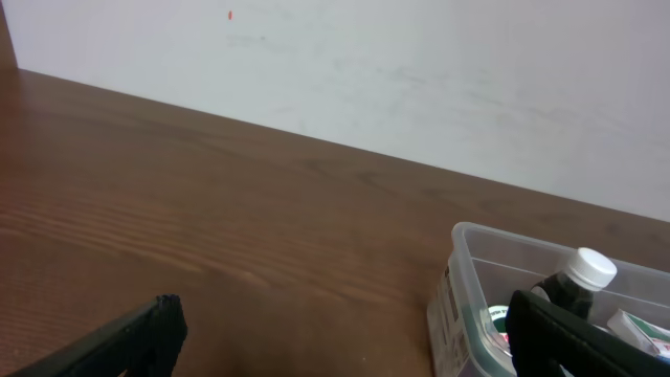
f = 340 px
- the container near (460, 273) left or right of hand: right
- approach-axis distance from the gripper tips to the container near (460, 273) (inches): 5.0
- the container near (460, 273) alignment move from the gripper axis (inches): right by 3.6 / down by 3.7
